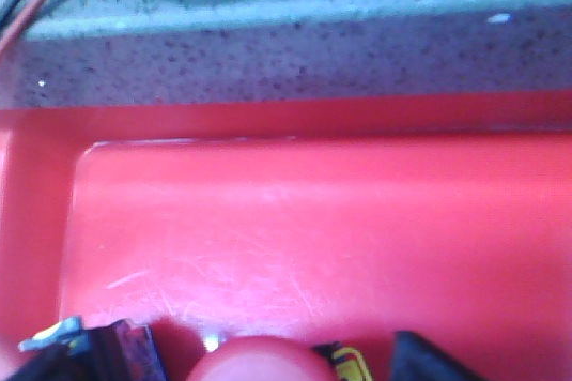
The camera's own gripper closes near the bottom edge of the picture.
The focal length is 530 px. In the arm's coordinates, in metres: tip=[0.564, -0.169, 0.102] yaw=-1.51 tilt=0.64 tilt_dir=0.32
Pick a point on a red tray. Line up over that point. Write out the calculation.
Red tray: at (311, 233)
Spot straight below the gripper: (239, 379)
Offset right in the picture ≈ 0.015 m
Offset up in the picture ≈ 0.051 m
Picture right, in the arm's axes = (cos(yaw), sin(yaw)) = (cos(-1.51), sin(-1.51)) = (0.061, -0.998)
Picture up, in the arm's axes = (-sin(yaw), cos(yaw)) = (0.998, 0.061)
Move = offset right × picture right + offset up × picture up = 0.015 × (0.061, -0.998) + 0.051 × (0.998, 0.061) = (0.052, -0.012) m
Goal = tip + move = (0.564, -0.169) + (0.052, -0.012) = (0.616, -0.181) m
Distance to move = √(0.052² + (-0.012)²) = 0.053 m
Lined up already (within 0.02 m)? 0.053 ≥ 0.02, so no
